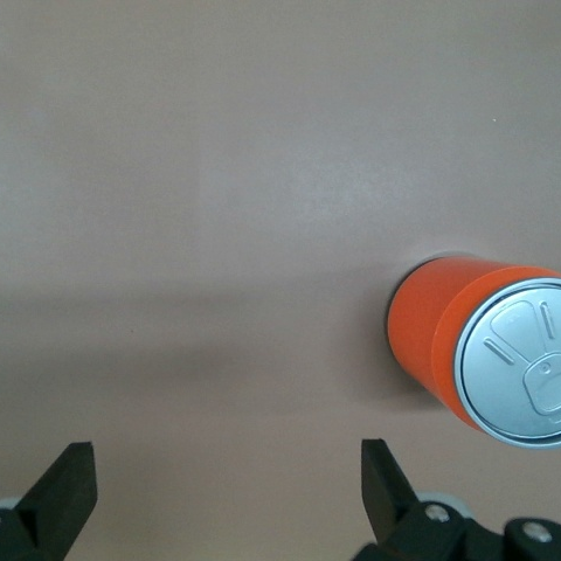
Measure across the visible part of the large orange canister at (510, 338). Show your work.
Physical size ~ 16.8 cm
Edges: (469, 423), (546, 268)
Apparent size = sqrt((546 - 469)**2 + (423 - 268)**2) = 173 px
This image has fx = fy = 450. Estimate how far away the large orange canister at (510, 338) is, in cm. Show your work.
Distance from the camera = focal length * physical size / apparent size = 450 * 16.8 / 173 = 43.7 cm
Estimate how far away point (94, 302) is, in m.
0.62
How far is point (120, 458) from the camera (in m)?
0.65
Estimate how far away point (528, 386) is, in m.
0.43
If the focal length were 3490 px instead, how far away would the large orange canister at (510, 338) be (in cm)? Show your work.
Distance from the camera = focal length * physical size / apparent size = 3490 * 16.8 / 173 = 338.9 cm
